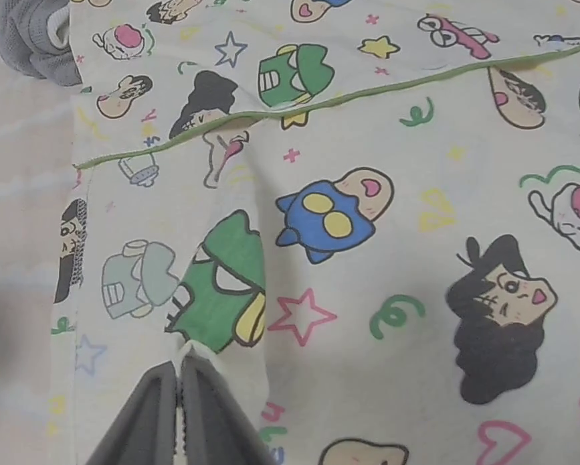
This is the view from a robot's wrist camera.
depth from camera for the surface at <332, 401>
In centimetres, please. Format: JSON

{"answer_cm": 13.8}

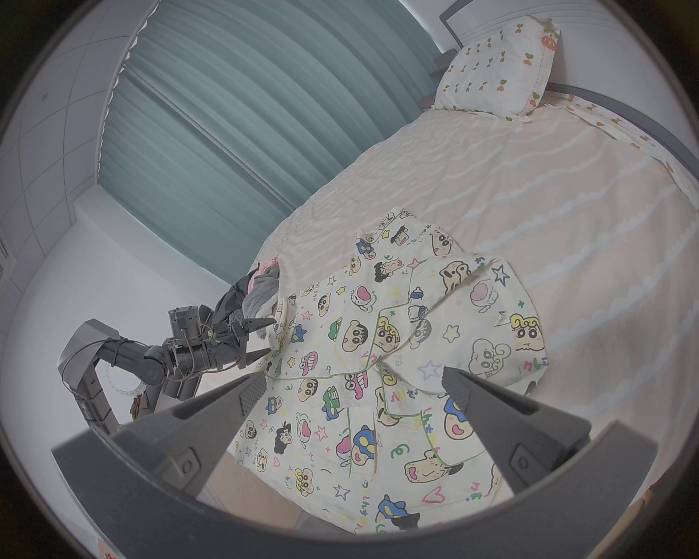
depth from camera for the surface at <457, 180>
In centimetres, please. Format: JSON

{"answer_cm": 34.1}

